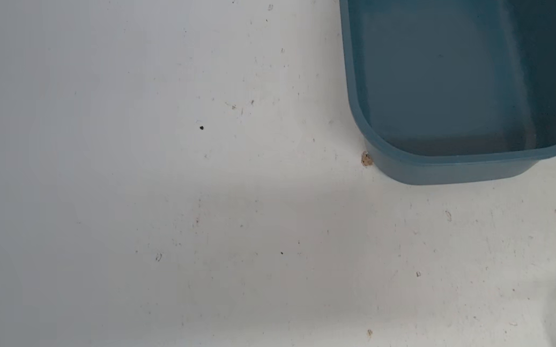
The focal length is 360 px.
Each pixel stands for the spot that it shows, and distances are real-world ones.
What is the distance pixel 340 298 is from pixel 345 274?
0.053 feet

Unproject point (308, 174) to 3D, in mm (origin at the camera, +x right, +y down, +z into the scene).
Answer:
(27, 2, 290)

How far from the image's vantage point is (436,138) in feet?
0.908

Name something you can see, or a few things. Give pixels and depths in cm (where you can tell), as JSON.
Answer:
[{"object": "dark teal rectangular plastic tray", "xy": [446, 168]}, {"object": "matte white tabletop", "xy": [113, 193], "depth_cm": 31.5}]

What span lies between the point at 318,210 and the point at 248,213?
52 millimetres

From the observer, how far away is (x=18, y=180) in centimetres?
33.3

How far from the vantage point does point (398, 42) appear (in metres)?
0.316

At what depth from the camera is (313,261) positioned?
26.2 centimetres

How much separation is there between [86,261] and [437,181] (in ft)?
0.840

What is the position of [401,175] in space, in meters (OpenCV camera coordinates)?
(0.091, 0.001, 0.250)

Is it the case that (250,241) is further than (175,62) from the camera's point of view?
No

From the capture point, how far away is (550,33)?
0.237 meters

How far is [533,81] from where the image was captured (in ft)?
0.846

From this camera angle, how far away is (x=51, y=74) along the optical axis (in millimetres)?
370

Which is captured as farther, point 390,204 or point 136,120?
point 136,120

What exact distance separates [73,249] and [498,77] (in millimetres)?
356

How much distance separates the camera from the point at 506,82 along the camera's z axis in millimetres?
280

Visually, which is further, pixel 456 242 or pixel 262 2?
pixel 262 2
